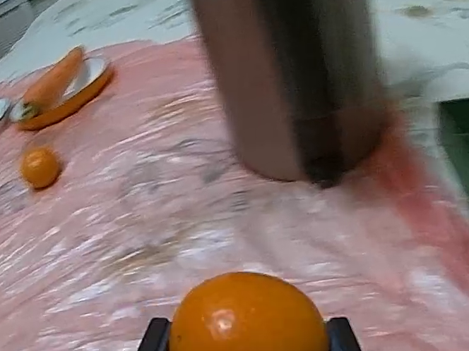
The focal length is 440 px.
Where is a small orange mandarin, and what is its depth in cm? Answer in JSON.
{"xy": [246, 335], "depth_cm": 9.8}
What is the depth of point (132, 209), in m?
0.344
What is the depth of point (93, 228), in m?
0.341
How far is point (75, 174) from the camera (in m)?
0.416
